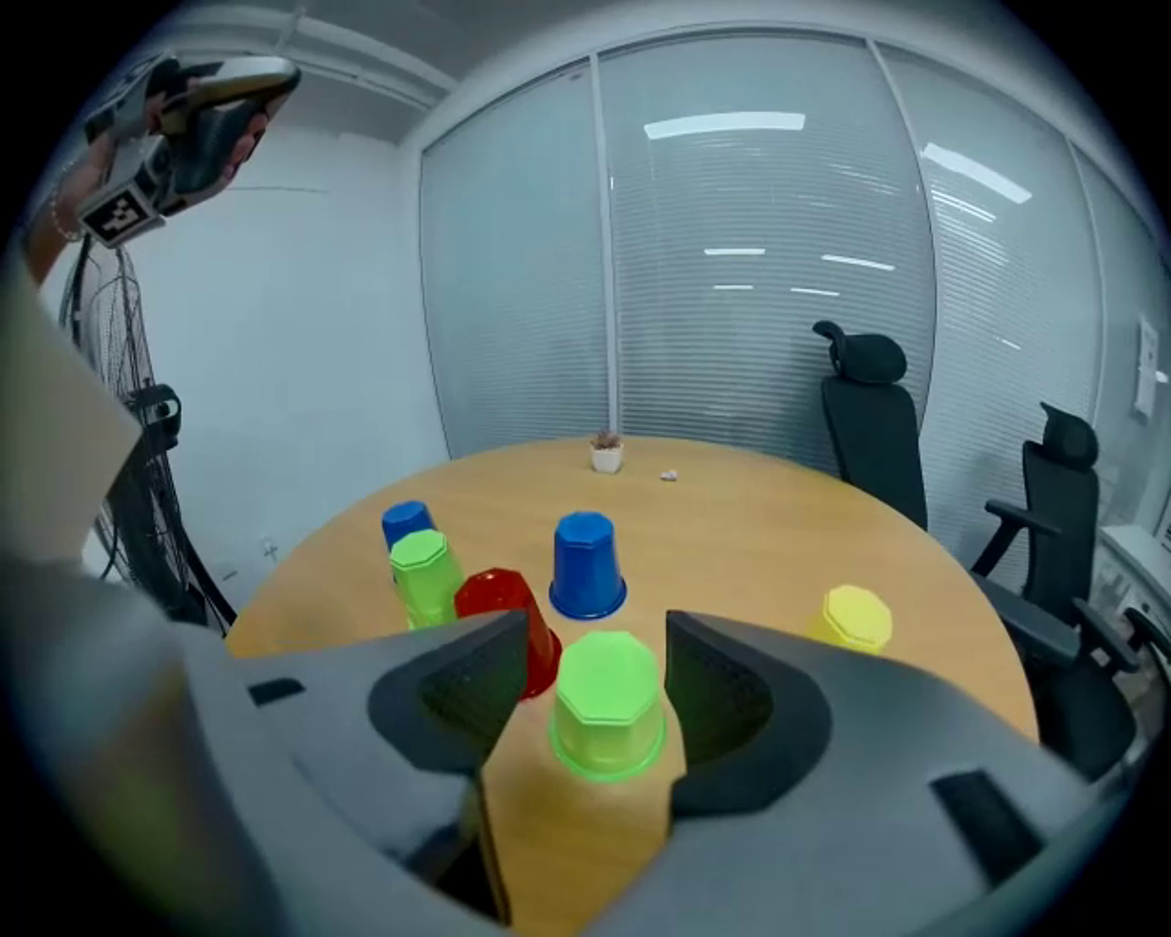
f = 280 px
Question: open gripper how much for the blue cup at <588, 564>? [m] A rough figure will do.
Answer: roughly 0.05 metres

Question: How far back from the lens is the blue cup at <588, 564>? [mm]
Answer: roughly 209 millimetres

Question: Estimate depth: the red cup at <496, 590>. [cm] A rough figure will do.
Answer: roughly 16 centimetres

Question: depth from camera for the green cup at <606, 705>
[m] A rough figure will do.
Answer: roughly 0.09 metres

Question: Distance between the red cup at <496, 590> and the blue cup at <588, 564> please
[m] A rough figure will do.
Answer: roughly 0.08 metres

